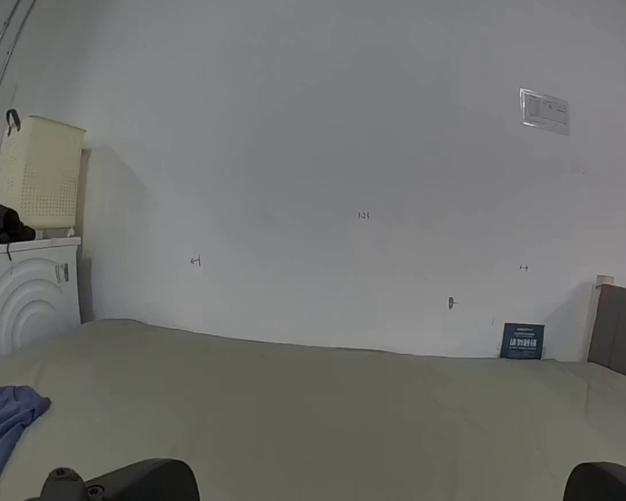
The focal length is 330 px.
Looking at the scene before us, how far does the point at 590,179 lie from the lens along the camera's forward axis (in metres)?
0.948

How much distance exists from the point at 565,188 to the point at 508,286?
45.6cm

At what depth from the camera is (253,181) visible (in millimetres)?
1212

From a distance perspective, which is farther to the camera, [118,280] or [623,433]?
[118,280]

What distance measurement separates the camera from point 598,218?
0.940 metres

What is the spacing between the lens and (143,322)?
129.9 centimetres

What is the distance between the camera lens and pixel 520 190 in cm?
101.5

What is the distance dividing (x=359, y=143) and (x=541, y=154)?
688 mm

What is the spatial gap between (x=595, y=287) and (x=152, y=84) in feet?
6.787

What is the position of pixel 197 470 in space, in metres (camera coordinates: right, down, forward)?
(-0.200, 0.326, 0.419)

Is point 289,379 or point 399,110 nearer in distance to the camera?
point 289,379

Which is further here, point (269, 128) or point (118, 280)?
point (118, 280)

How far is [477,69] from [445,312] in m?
0.946

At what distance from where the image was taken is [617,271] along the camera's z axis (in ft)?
3.002

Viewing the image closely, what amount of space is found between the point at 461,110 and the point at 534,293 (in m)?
0.737

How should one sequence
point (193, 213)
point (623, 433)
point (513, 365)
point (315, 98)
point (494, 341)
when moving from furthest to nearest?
point (193, 213) → point (315, 98) → point (494, 341) → point (513, 365) → point (623, 433)

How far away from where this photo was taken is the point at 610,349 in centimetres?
73.0

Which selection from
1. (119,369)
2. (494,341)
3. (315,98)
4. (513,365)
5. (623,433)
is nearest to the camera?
(623,433)

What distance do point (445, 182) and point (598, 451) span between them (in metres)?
0.945

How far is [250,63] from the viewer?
122.0cm

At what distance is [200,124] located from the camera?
1.261 m

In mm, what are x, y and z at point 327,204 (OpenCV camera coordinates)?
(47, -162, 1157)

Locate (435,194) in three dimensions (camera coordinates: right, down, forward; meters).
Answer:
(0.419, -0.206, 1.081)
